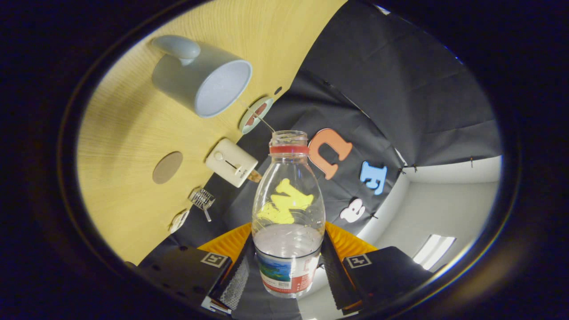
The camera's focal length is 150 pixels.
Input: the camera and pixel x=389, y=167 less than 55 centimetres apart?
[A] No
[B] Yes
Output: A
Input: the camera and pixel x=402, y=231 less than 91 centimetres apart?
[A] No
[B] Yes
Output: A
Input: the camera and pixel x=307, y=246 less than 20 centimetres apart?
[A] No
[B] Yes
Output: B
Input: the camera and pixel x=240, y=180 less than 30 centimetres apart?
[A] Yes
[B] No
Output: B
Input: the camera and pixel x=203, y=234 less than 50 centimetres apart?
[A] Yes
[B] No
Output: B
